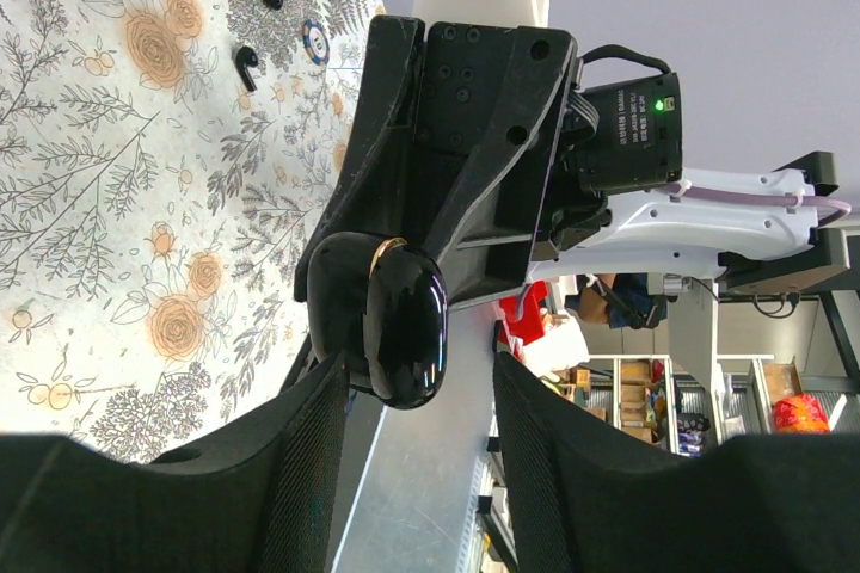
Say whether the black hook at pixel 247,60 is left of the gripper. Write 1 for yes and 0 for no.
1
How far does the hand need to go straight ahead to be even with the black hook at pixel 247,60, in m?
0.294 metres
